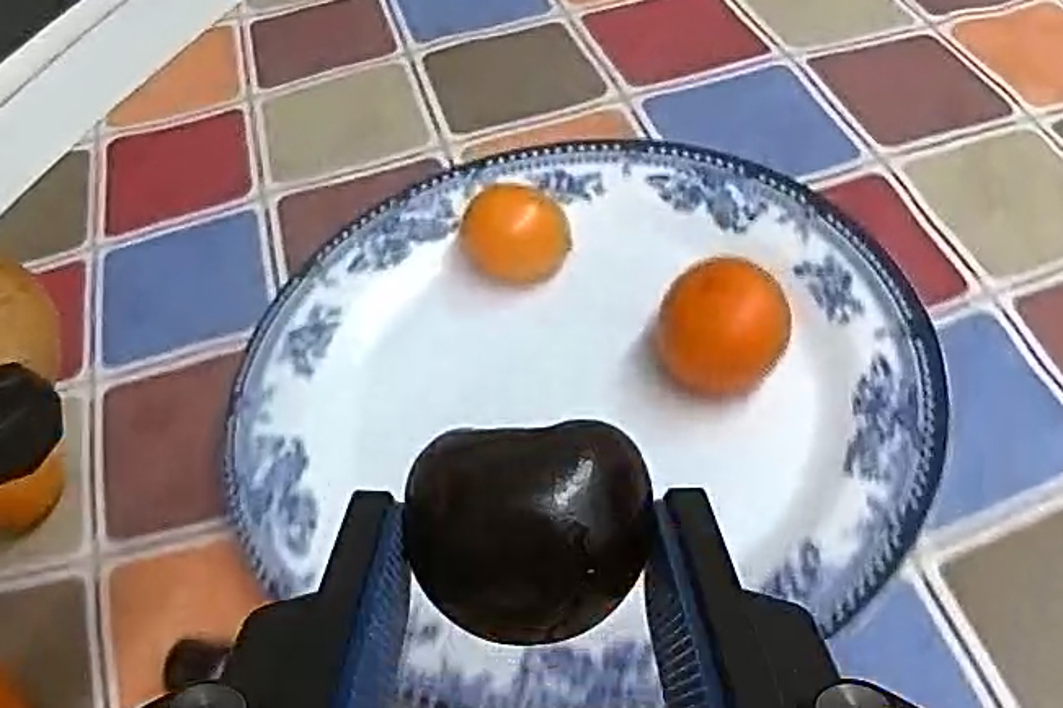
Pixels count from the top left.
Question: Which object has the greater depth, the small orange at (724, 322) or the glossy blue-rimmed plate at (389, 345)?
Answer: the glossy blue-rimmed plate

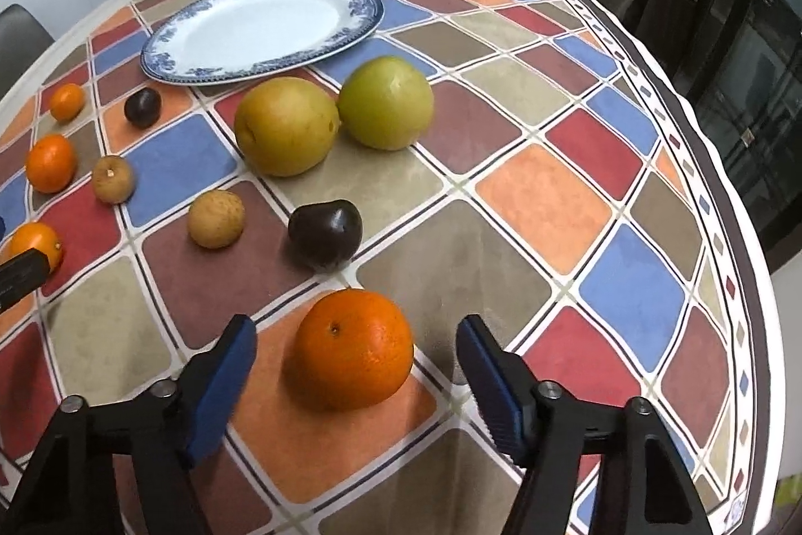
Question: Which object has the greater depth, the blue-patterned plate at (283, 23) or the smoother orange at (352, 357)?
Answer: the blue-patterned plate

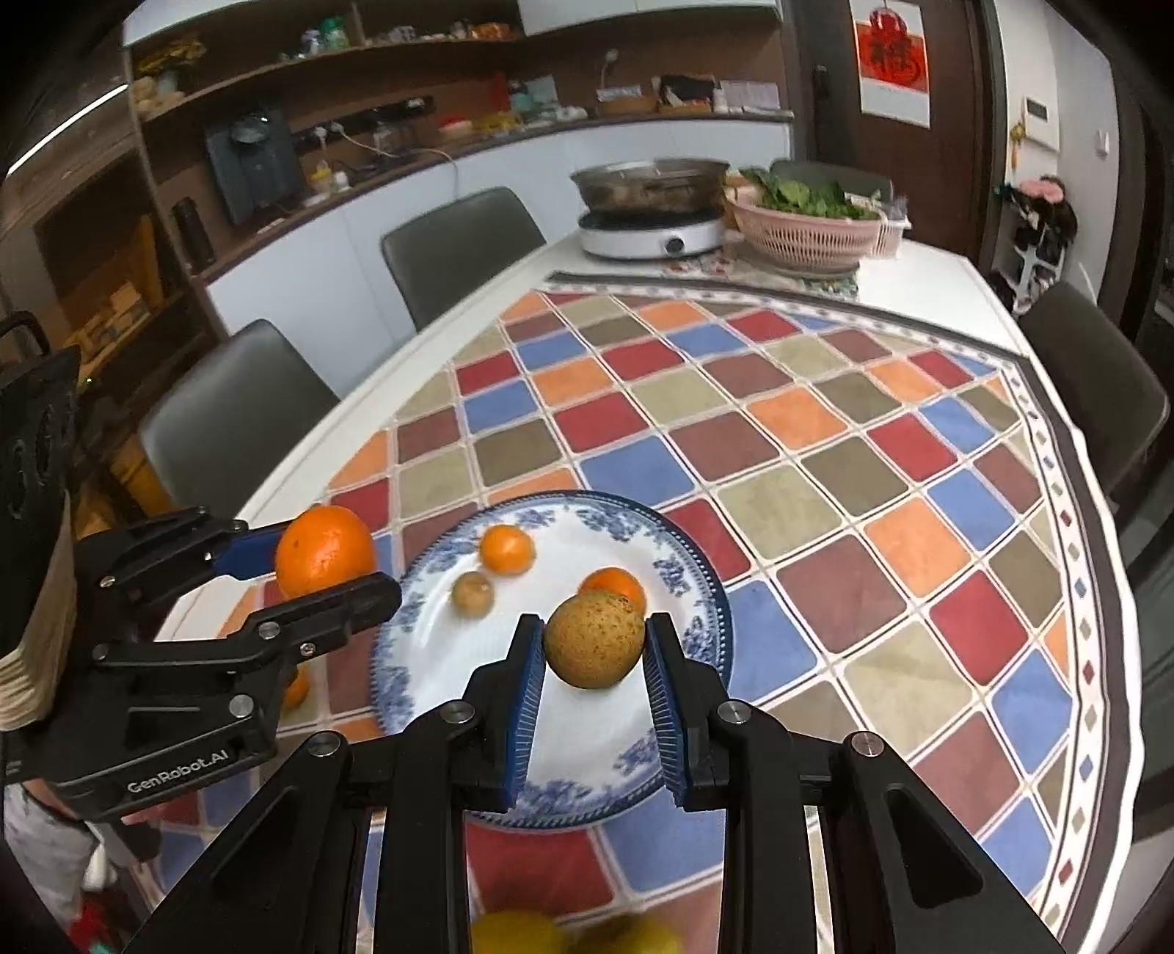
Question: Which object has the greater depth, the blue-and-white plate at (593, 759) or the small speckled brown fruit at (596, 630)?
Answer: the blue-and-white plate

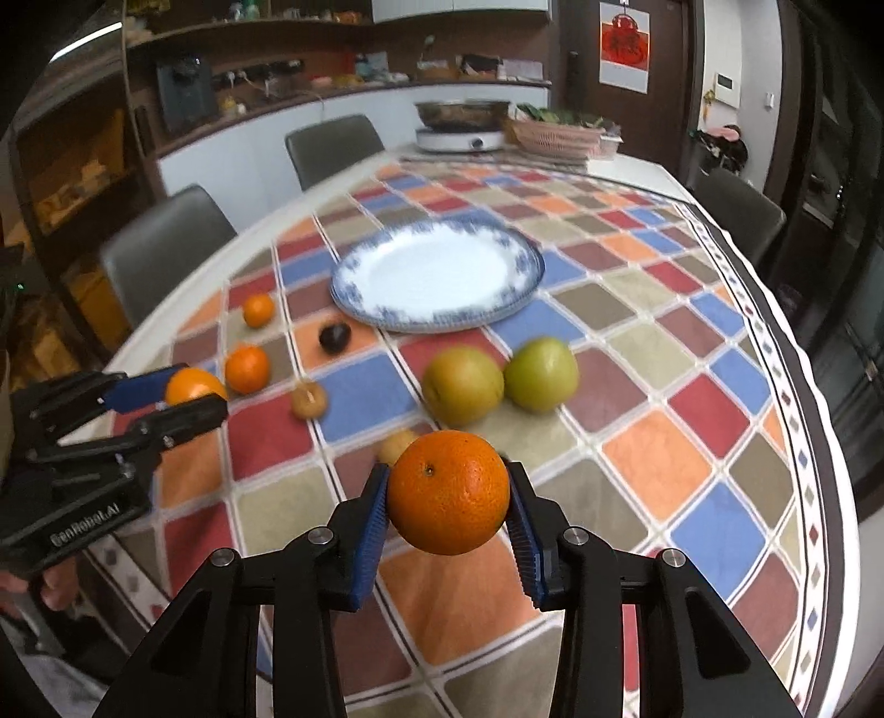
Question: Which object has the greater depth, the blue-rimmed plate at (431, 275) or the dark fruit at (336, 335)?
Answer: the blue-rimmed plate

